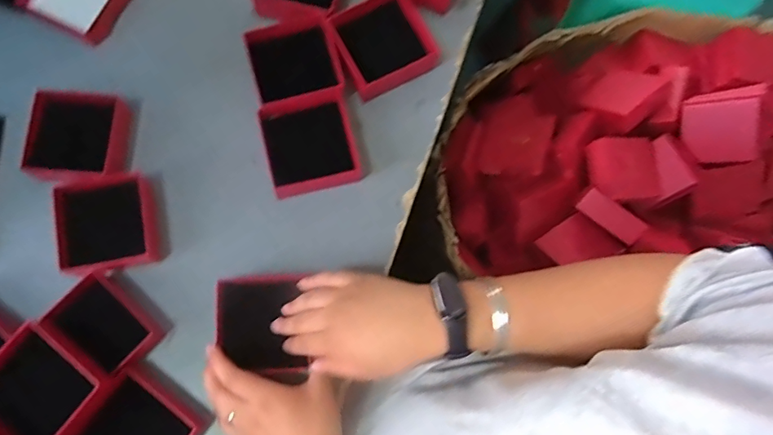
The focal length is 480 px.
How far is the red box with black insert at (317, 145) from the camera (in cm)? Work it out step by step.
Edges: (300, 98), (321, 189)
Real size ≈ 9.4 cm
Size in pixels = sqrt((321 - 300)^2 + (189 - 98)^2) = 93 px
Distance = focal length * real size / size in pixels = 480 * 9.4 / 93 = 48.5 cm
